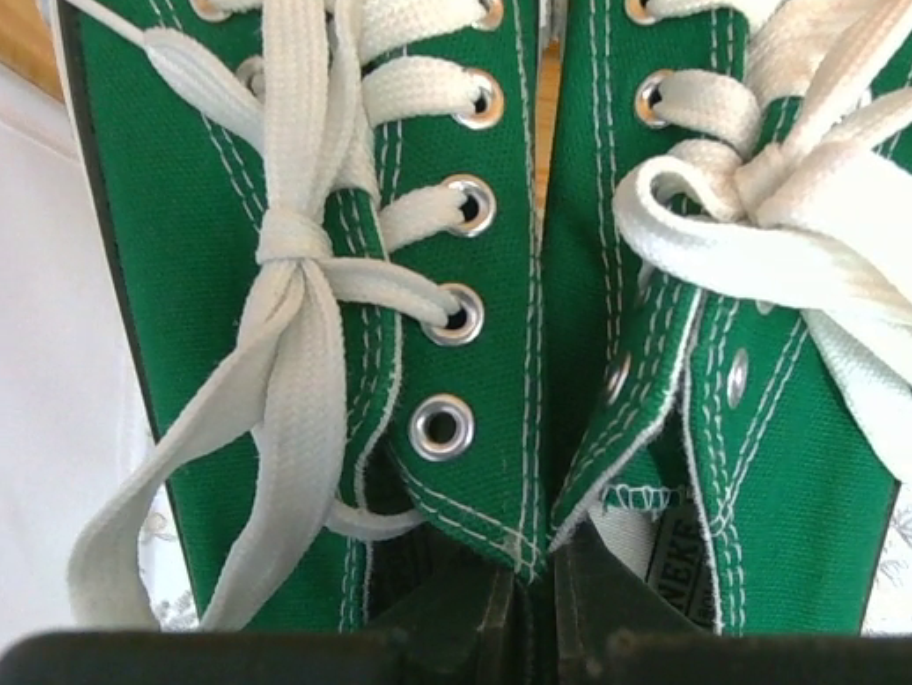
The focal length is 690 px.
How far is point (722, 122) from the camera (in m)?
0.100
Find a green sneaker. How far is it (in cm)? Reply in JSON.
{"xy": [308, 152], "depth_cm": 9.2}
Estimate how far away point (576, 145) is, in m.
0.110
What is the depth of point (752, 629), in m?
0.117
